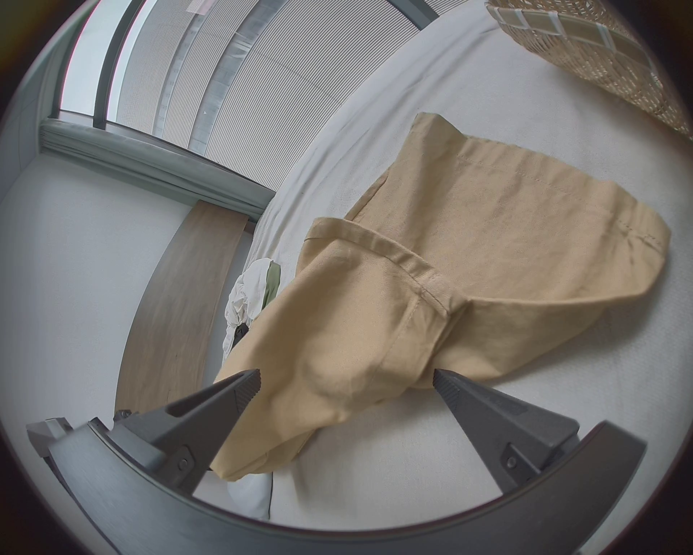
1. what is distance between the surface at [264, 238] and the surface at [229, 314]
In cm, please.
35.8 cm
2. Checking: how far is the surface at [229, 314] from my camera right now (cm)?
48.8 cm
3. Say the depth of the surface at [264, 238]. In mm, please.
723 mm
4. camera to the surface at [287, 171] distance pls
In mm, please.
1085 mm
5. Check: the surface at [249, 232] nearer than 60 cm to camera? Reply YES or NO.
NO
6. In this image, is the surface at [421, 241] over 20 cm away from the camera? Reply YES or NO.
NO
